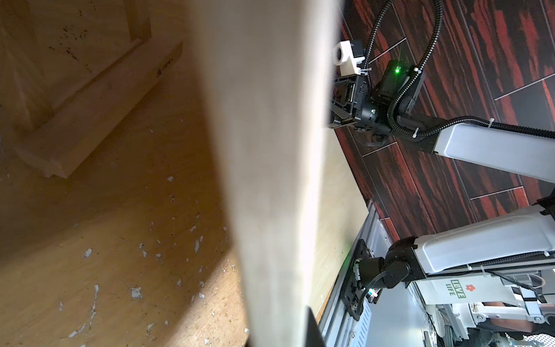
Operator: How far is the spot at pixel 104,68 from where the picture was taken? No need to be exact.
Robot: 25cm
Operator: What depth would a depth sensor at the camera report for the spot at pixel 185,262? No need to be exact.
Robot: 25cm
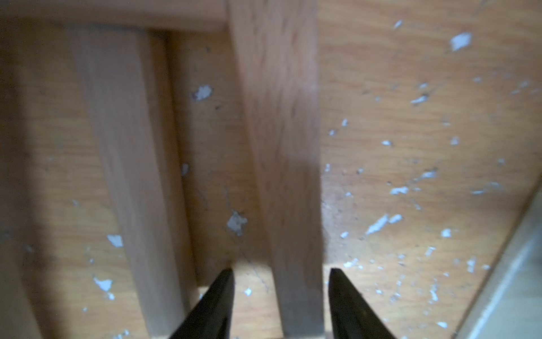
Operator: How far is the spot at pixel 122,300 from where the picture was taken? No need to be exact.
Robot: 9cm
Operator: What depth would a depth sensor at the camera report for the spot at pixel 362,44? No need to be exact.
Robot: 7cm
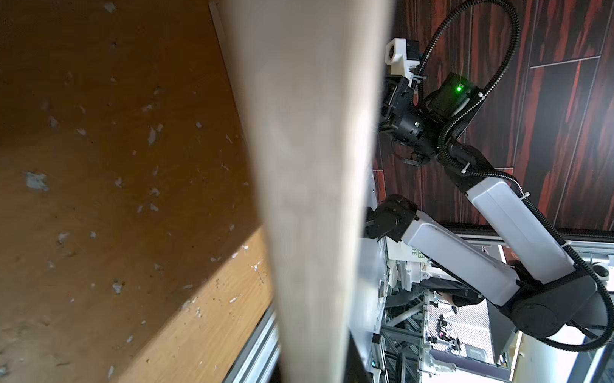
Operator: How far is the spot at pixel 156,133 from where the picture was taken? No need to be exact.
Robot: 21cm
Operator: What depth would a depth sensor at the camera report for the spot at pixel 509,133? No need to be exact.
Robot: 61cm
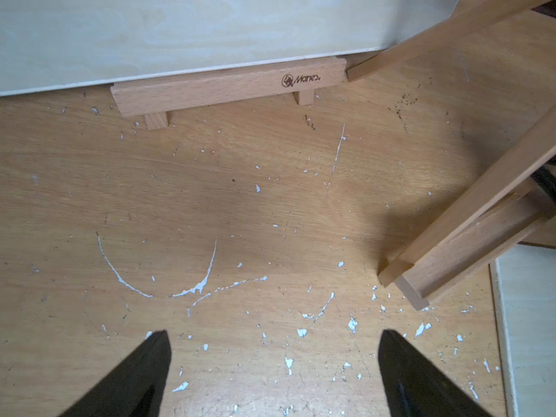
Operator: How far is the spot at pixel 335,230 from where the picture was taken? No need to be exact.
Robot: 24cm
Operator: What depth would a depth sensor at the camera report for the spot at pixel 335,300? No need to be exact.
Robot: 22cm
